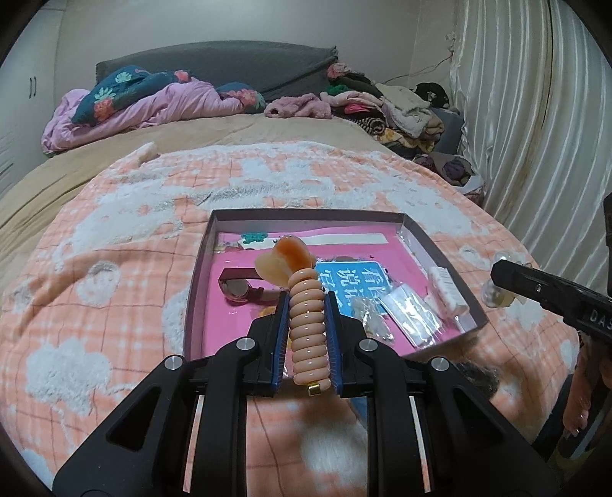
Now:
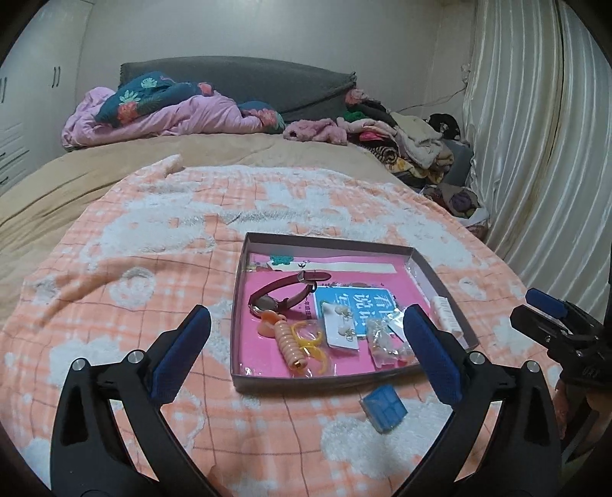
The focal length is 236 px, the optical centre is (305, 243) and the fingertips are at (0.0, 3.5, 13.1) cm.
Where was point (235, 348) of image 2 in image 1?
[194, 341]
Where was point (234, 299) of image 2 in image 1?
[192, 284]
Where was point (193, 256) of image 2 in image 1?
[157, 242]
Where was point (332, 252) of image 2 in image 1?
[313, 225]
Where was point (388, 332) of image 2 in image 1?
[380, 313]
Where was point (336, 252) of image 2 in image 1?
[317, 224]
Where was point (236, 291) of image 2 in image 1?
[197, 275]
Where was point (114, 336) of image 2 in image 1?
[80, 337]
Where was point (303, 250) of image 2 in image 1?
[279, 224]
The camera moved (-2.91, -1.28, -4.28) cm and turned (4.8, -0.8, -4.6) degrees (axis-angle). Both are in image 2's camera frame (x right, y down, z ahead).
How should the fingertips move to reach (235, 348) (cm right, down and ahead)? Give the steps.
Same point in image 1: (194, 341)
Lens distortion: too large to triangulate
Estimated depth ≈ 20.4 cm
Right of the camera ≈ -6.7 cm
Down from the camera ≈ 10.1 cm
Offset = (right, down, depth) − fingertips = (-6.7, 10.1, 20.4) − (0.0, 3.5, 13.1) = (-6.7, 6.6, 7.3) cm
Is that point where the fingertips would close? no
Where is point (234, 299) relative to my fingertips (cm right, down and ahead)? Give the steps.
Same point in image 1: (192, 284)
Lens distortion: too large to triangulate
Estimated depth ≈ 23.5 cm
Right of the camera ≈ -7.5 cm
Down from the camera ≈ 5.9 cm
Offset = (right, down, depth) − fingertips = (-7.5, 5.9, 23.5) − (0.0, 3.5, 13.1) = (-7.5, 2.4, 10.4) cm
Is that point where the fingertips would close? no
